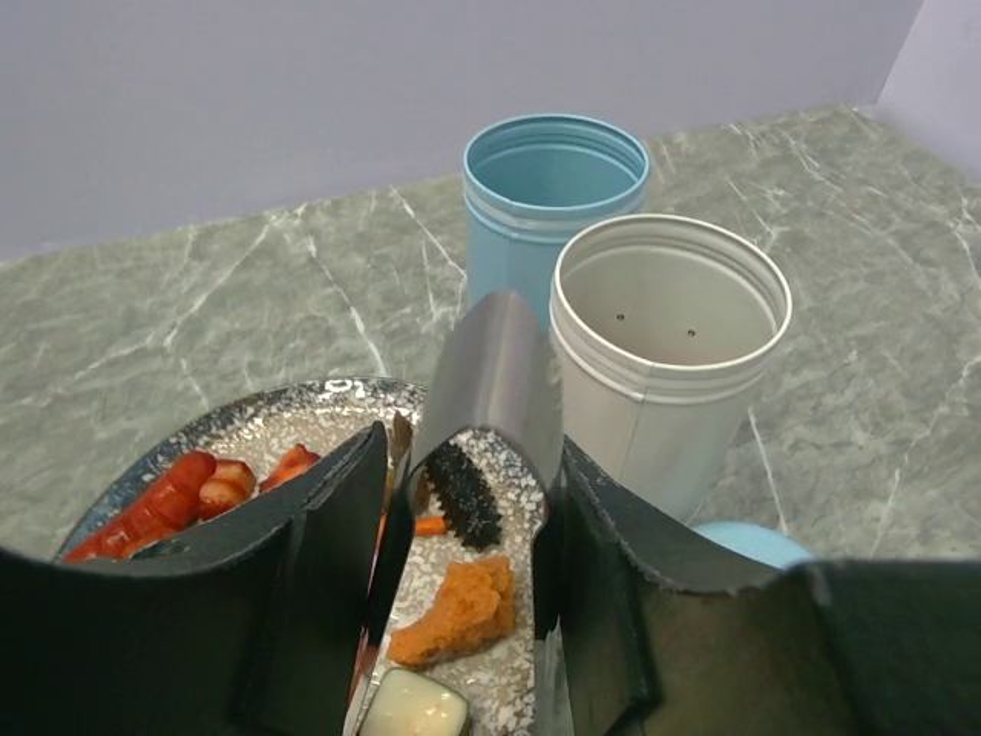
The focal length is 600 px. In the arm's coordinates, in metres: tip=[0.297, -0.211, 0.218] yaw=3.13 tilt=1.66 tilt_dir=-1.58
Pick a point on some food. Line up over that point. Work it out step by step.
Food: pixel (471, 614)
Where the gripper would land: (469, 688)
Error right in the image ≈ 0.000 m
Error up in the image ≈ 0.025 m
Image right, in the arm's axes = (cos(yaw), sin(yaw)) = (cos(3.13), sin(3.13)) = (-1.000, 0.012)
Image up, in the arm's axes = (-sin(yaw), cos(yaw)) = (-0.012, -1.000)
Move = error right * image right + error up * image up = 0.000 * (-1.000, 0.012) + 0.025 * (-0.012, -1.000) = (0.000, -0.025) m
Goal = tip + move = (0.297, -0.211) + (0.000, -0.025) = (0.297, -0.236) m
Distance to move = sqrt(0.000^2 + (-0.025)^2) = 0.025 m
Already lined up (within 0.02 m)? 0.025 >= 0.02, so no
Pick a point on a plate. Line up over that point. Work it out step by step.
Plate: pixel (314, 413)
Where the gripper would land: (469, 688)
Error right in the image ≈ -0.107 m
Error up in the image ≈ 0.164 m
Image right, in the arm's axes = (cos(yaw), sin(yaw)) = (cos(3.13), sin(3.13)) = (-1.000, 0.012)
Image up, in the arm's axes = (-sin(yaw), cos(yaw)) = (-0.012, -1.000)
Move = error right * image right + error up * image up = -0.107 * (-1.000, 0.012) + 0.164 * (-0.012, -1.000) = (0.105, -0.165) m
Goal = tip + move = (0.297, -0.211) + (0.105, -0.165) = (0.402, -0.376) m
Distance to move = sqrt(0.105^2 + (-0.165)^2) = 0.196 m
Already lined up (within 0.02 m)? 0.196 >= 0.02, so no
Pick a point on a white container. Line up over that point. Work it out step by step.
White container: pixel (669, 310)
Where the gripper would land: (469, 688)
Error right in the image ≈ 0.107 m
Error up in the image ≈ 0.171 m
Image right, in the arm's axes = (cos(yaw), sin(yaw)) = (cos(3.13), sin(3.13)) = (-1.000, 0.012)
Image up, in the arm's axes = (-sin(yaw), cos(yaw)) = (-0.012, -1.000)
Move = error right * image right + error up * image up = 0.107 * (-1.000, 0.012) + 0.171 * (-0.012, -1.000) = (-0.109, -0.170) m
Goal = tip + move = (0.297, -0.211) + (-0.109, -0.170) = (0.188, -0.381) m
Distance to move = sqrt((-0.109)^2 + (-0.170)^2) = 0.202 m
Already lined up (within 0.02 m)? 0.202 >= 0.02, so no
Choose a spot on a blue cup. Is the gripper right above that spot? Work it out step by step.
Blue cup: pixel (543, 175)
Where the gripper would land: (469, 688)
Error right in the image ≈ 0.040 m
Error up in the image ≈ 0.276 m
Image right, in the arm's axes = (cos(yaw), sin(yaw)) = (cos(3.13), sin(3.13)) = (-1.000, 0.012)
Image up, in the arm's axes = (-sin(yaw), cos(yaw)) = (-0.012, -1.000)
Move = error right * image right + error up * image up = 0.040 * (-1.000, 0.012) + 0.276 * (-0.012, -1.000) = (-0.043, -0.276) m
Goal = tip + move = (0.297, -0.211) + (-0.043, -0.276) = (0.254, -0.487) m
Distance to move = sqrt((-0.043)^2 + (-0.276)^2) = 0.279 m
Lined up (within 0.02 m)? 0.279 >= 0.02, so no
